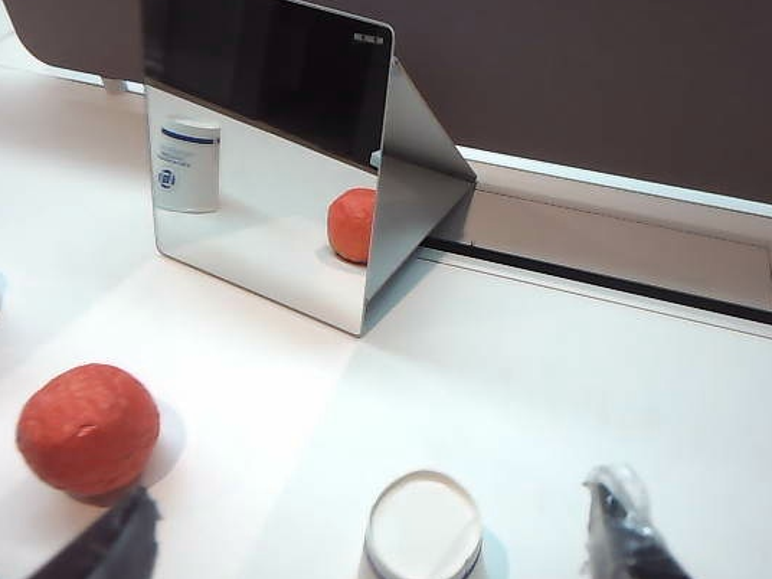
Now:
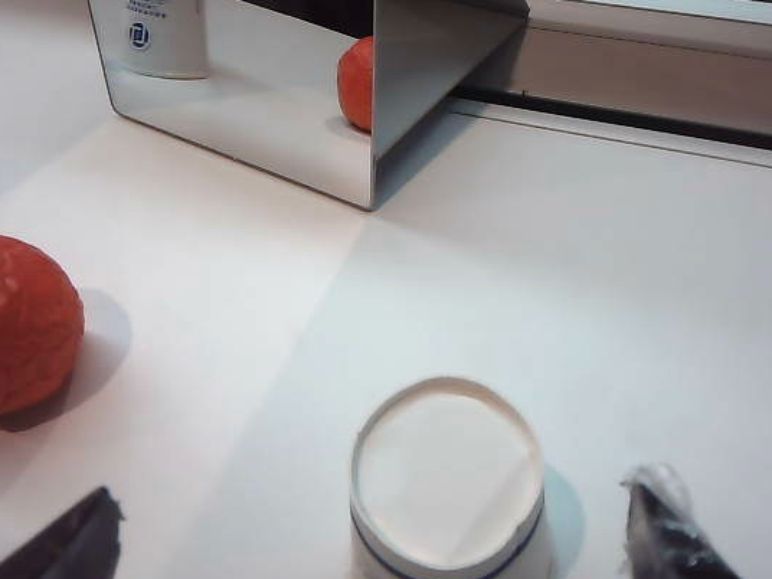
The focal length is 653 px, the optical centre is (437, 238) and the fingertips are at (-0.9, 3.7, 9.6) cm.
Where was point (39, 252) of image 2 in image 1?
[133, 377]
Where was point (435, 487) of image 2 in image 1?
[418, 538]
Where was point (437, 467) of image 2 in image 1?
[419, 526]
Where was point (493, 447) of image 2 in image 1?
[451, 514]
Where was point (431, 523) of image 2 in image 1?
[416, 559]
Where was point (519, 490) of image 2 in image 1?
[467, 539]
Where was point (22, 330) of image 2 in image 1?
[127, 434]
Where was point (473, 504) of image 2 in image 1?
[440, 548]
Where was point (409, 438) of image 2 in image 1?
[403, 509]
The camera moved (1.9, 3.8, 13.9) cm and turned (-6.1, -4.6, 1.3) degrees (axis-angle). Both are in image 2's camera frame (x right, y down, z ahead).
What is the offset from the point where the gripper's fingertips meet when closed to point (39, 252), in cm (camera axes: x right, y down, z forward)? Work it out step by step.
Same point in image 1: (133, 377)
Lens distortion: small
Without the rotation = (133, 377) rotated by (6.1, 4.6, -1.3) degrees = (201, 308)
Parallax in x = 201 − 39 = 162 px
Pixels from centre = 201 − 437 = -236 px
Depth = (focal length × move right − pixels from centre × move ahead) ÷ parallax = (653 × 1.9 − (-236) × 13.9) ÷ 162 = (1240.7 − (-3280.4)) ÷ 162 = 4521.1 ÷ 162 = 27.9 cm
Right of the camera = (x − centre x) × depth ÷ focal length = (39 − 437) × 27.9 ÷ 653 = -17.0 cm
Down from the camera = (y − centre y) × depth ÷ focal length = (252 − 238) × 27.9 ÷ 653 = 0.6 cm
Offset = (right, down, depth) − fingertips = (-17.0, 0.6, 27.9) − (-0.9, 3.7, 9.6) = (-16.1, -3.1, 18.3) cm
Between the fingers? no
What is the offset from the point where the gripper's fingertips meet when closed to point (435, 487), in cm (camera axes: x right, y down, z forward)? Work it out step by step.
Same point in image 1: (418, 538)
Lens distortion: small
Without the rotation = (418, 538) rotated by (6.1, 4.6, -1.3) degrees = (476, 457)
Parallax in x = 476 − 435 = 41 px
Pixels from centre = 476 − 437 = 39 px
Depth = (focal length × move right − pixels from centre × move ahead) ÷ parallax = (653 × 1.9 − 39 × 13.9) ÷ 41 = (1240.7 − 542.1) ÷ 41 = 698.6 ÷ 41 = 17.0 cm
Right of the camera = (x − centre x) × depth ÷ focal length = (435 − 437) × 17.0 ÷ 653 = -0.1 cm
Down from the camera = (y − centre y) × depth ÷ focal length = (487 − 238) × 17.0 ÷ 653 = 6.5 cm
Offset = (right, down, depth) − fingertips = (-0.1, 6.5, 17.0) − (-0.9, 3.7, 9.6) = (0.8, 2.8, 7.4) cm
Between the fingers? no
